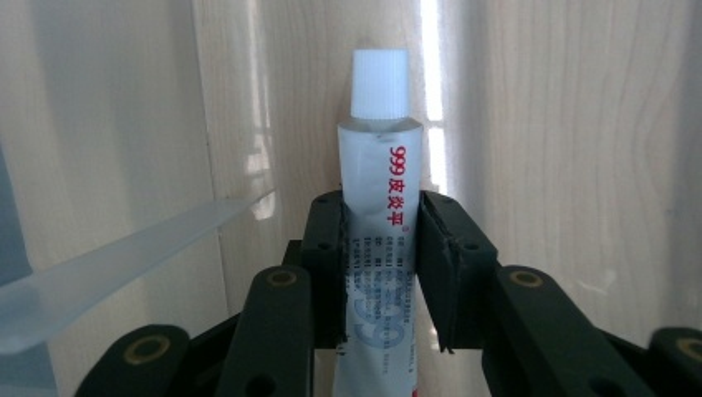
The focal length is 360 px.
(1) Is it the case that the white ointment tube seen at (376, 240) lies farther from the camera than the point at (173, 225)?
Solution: No.
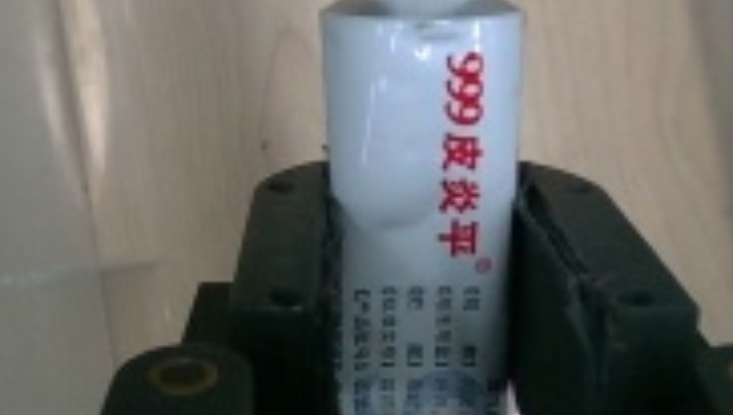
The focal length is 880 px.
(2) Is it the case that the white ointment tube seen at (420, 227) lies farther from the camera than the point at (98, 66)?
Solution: No.
